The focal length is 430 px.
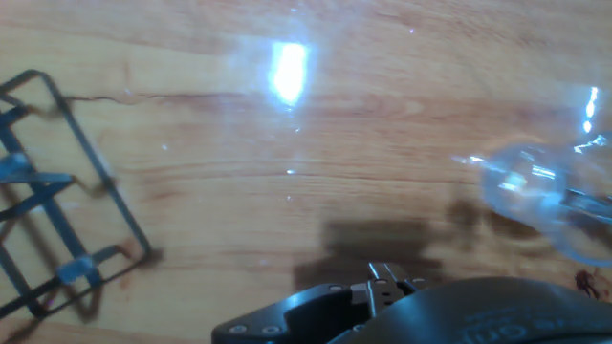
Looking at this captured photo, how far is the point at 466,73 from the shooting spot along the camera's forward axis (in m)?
0.406

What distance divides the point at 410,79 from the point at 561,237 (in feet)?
0.695

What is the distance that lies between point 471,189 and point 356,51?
0.172 metres

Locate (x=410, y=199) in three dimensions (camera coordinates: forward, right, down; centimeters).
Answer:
(41.6, 9.5, 2.4)

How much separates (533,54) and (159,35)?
1.140 ft

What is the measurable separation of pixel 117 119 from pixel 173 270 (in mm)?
152

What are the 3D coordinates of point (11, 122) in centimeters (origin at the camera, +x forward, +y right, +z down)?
(40.1, -27.8, -4.7)

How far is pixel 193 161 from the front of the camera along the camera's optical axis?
409 millimetres

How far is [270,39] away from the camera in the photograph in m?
0.401

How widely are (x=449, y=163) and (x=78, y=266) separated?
318 mm

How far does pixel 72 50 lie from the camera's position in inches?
15.69

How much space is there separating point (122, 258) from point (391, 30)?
13.12 inches

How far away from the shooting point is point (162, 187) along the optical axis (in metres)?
0.411

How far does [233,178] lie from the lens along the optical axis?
0.411 metres

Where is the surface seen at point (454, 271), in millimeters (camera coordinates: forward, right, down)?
(422, 139, 95)

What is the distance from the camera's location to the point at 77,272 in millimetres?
274

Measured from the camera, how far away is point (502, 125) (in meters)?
0.411

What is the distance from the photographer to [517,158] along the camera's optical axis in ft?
1.356
